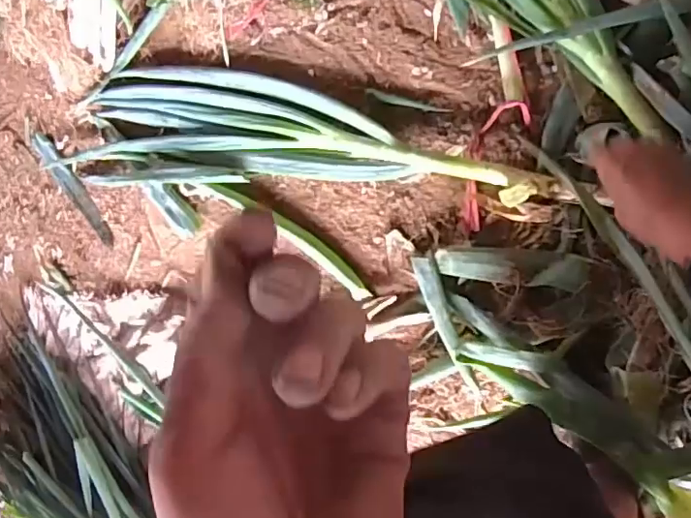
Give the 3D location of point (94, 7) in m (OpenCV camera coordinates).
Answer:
(-0.400, -0.405, 0.814)

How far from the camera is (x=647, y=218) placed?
412mm

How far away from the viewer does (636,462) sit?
1.597 ft

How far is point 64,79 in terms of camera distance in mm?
889

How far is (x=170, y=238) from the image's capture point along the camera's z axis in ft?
2.729

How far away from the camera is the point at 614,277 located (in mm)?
542

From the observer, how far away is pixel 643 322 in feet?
1.698

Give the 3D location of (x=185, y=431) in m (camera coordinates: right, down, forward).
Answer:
(-0.047, 0.047, 0.163)

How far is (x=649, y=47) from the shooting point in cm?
53.8

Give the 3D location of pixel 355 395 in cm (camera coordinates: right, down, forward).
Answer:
(0.3, 3.9, 16.7)

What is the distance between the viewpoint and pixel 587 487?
1.531ft

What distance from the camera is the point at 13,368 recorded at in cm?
105.1
